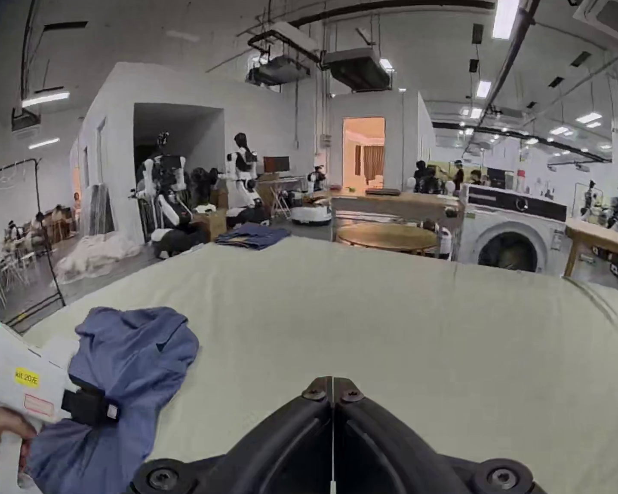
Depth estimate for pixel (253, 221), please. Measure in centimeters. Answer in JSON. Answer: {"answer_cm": 366.6}
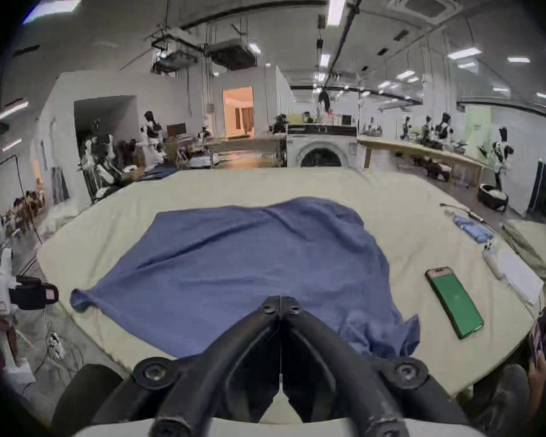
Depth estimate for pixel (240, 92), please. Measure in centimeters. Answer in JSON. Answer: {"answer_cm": 546.3}
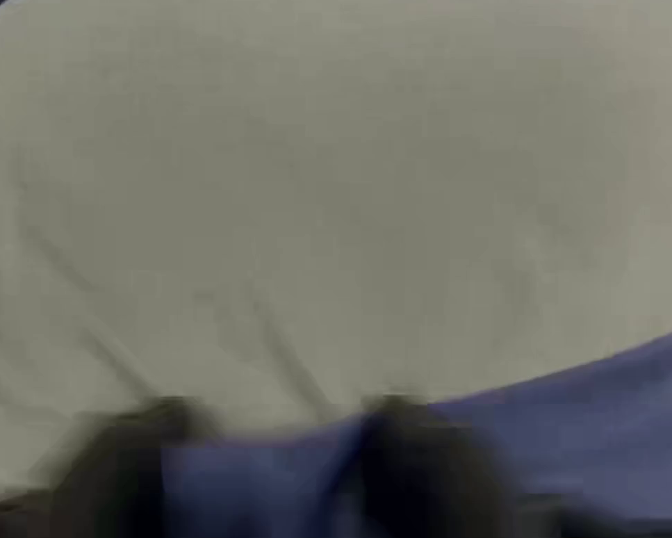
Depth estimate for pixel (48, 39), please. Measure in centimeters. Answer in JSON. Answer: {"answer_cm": 26.0}
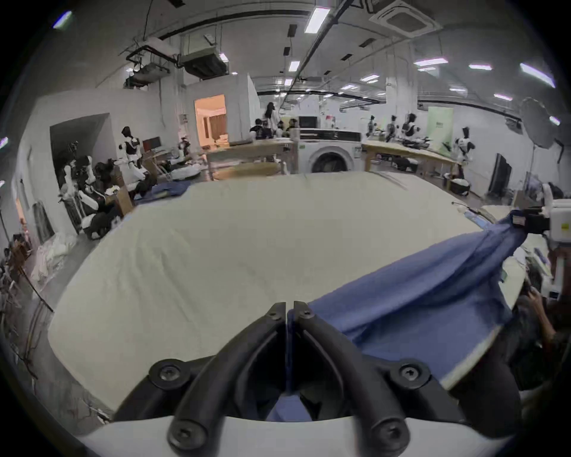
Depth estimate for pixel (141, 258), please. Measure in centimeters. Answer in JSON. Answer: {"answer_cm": 37.7}
